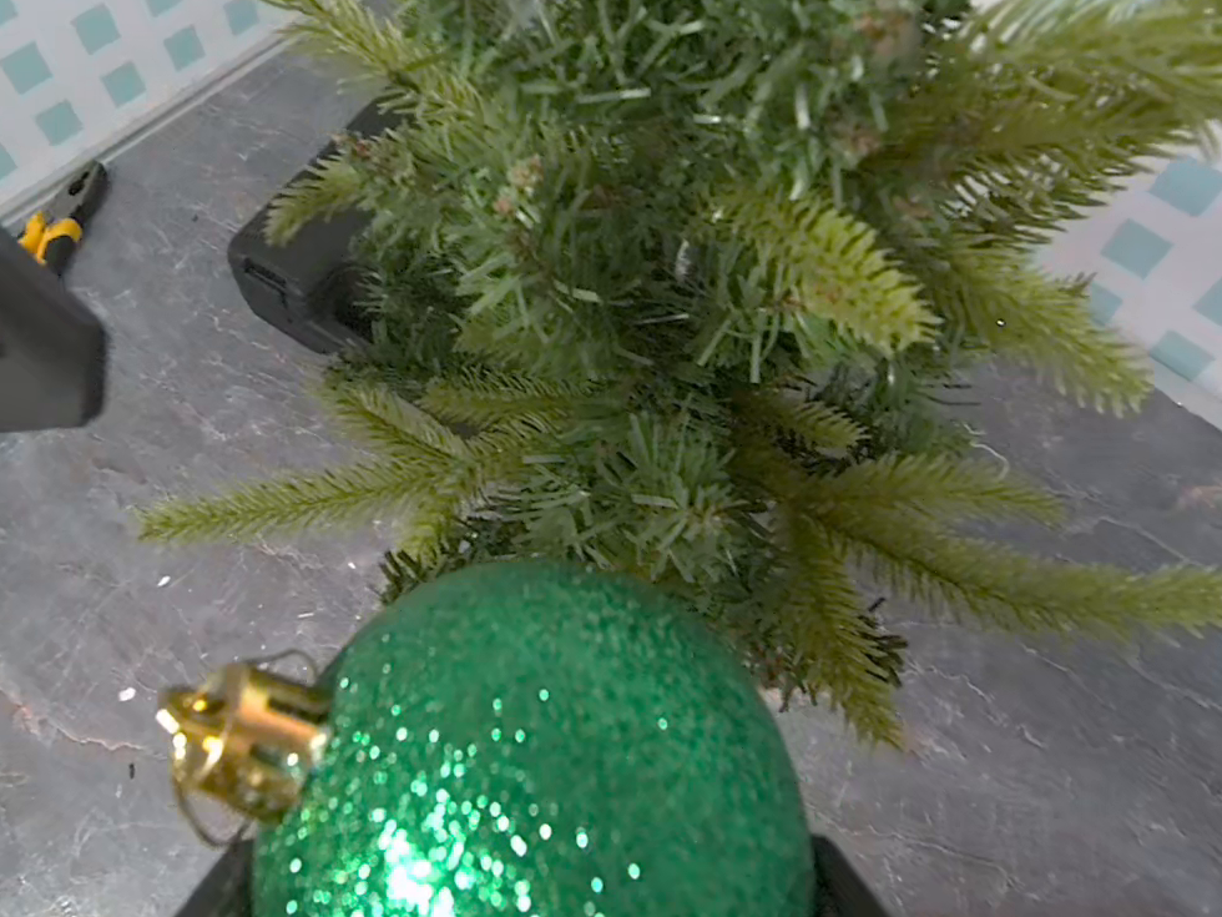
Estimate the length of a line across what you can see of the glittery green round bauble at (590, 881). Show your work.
Physical size ≈ 5.1 cm
Edge pixels: (254, 881), (811, 881)
Size in pixels = 811 − 254 = 557 px
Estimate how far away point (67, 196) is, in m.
0.61
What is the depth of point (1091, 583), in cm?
19.5
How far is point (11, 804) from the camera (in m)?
0.43
